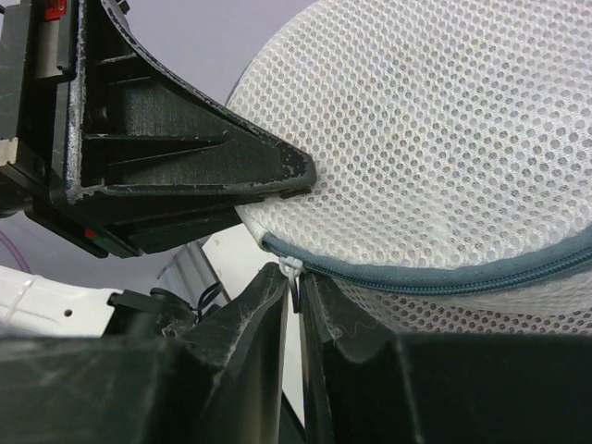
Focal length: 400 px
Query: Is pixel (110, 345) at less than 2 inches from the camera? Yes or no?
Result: yes
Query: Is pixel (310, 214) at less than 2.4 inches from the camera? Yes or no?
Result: no
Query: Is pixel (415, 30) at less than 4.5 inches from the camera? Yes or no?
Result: no
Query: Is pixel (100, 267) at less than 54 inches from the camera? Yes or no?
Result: yes
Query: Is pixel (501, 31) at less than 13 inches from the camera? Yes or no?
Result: yes
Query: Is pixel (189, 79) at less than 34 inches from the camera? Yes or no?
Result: yes
